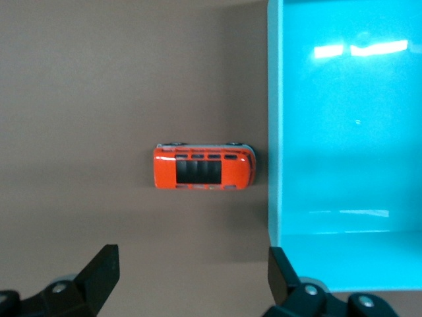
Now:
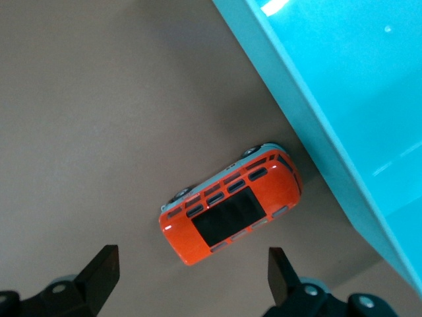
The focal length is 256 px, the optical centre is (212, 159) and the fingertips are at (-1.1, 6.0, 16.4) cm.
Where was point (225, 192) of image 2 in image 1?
[205, 156]
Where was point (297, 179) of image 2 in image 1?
[251, 175]
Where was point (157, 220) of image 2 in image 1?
[150, 151]
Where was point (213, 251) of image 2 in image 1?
[177, 187]
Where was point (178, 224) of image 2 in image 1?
[165, 158]
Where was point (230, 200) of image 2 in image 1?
[206, 162]
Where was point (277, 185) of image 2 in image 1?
[237, 171]
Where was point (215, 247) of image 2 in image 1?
[180, 186]
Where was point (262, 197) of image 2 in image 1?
[225, 172]
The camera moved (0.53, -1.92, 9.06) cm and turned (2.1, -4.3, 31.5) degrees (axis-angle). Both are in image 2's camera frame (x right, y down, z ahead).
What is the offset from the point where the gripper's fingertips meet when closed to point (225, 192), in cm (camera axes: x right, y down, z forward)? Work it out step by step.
In image 1: (205, 156)
Lens distortion: small
With the camera's turn undone = (205, 156) rotated by (-2.1, 4.3, -31.5) degrees = (225, 164)
Disparity in y = 164 - 192 = -28 px
Pixels from centre = 164 - 159 = 5 px
Depth = (focal length · move down - pixels from centre · move ahead) / disparity = (256 · (-1.92) - 5 · 9.06) / (-28) = (-491.52 - 45.3) / (-28) = -536.82 / (-28) = 19.2 cm
Right of the camera = (x - centre x) · depth / focal length = (225 - 212) · 19.2 / 256 = 1.0 cm
Down from the camera = (y - centre y) · depth / focal length = (192 - 159) · 19.2 / 256 = 2.5 cm
Offset = (right, down, depth) - fingertips = (1.0, 2.5, 19.2) - (-1.1, 6.0, 16.4) = (2.1, -3.5, 2.8) cm
Between the fingers? no
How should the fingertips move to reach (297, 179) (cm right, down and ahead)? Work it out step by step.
In image 1: (251, 175)
Lens distortion: small
With the camera's turn undone = (251, 175) rotated by (-2.1, 4.3, -31.5) degrees = (275, 156)
Disparity in y = 156 - 179 = -23 px
Pixels from centre = 156 - 159 = -3 px
Depth = (focal length · move down - pixels from centre · move ahead) / disparity = (256 · (-1.92) - (-3) · 9.06) / (-23) = (-491.52 - (-27.18)) / (-23) = -464.34 / (-23) = 20.2 cm
Right of the camera = (x - centre x) · depth / focal length = (297 - 212) · 20.2 / 256 = 6.7 cm
Down from the camera = (y - centre y) · depth / focal length = (179 - 159) · 20.2 / 256 = 1.6 cm
Offset = (right, down, depth) - fingertips = (6.7, 1.6, 20.2) - (-1.1, 6.0, 16.4) = (7.8, -4.4, 3.8) cm
Between the fingers? no
